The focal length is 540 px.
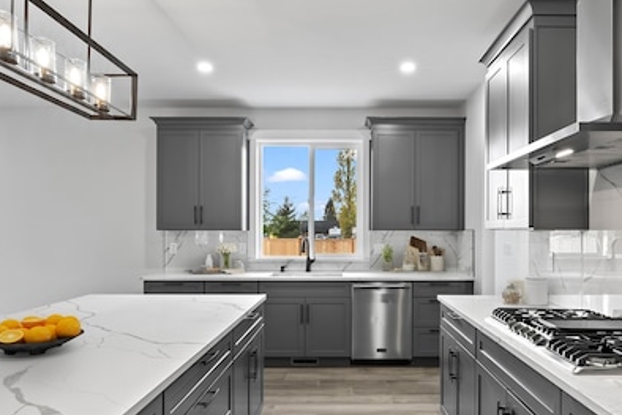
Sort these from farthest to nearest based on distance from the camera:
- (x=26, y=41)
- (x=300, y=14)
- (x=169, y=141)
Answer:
(x=169, y=141) → (x=300, y=14) → (x=26, y=41)

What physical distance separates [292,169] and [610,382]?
5.02 m

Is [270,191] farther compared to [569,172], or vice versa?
[270,191]

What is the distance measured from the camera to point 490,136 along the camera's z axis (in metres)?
3.41

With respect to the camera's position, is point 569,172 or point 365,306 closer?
point 569,172

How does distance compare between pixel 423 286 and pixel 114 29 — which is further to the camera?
pixel 423 286

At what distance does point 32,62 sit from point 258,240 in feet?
13.2

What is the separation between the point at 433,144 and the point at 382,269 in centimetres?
147

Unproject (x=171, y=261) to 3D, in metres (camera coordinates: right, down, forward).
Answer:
(-1.57, 0.62, 6.21)

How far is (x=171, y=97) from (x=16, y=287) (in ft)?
9.39

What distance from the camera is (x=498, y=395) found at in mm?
2295

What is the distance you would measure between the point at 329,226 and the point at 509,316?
3.77 meters

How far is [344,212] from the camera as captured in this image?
621cm

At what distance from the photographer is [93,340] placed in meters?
2.18

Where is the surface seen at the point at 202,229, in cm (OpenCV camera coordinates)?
(-115, 25, 591)

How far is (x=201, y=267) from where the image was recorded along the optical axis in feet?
20.0

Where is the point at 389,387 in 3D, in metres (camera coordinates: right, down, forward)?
(0.69, 1.59, 4.64)

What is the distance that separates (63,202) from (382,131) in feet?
12.2

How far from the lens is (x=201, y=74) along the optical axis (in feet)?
16.6

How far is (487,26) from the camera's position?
3.78 meters

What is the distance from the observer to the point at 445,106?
6.01 meters

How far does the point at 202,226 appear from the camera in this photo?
587cm

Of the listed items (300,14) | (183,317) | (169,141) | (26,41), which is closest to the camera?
(26,41)
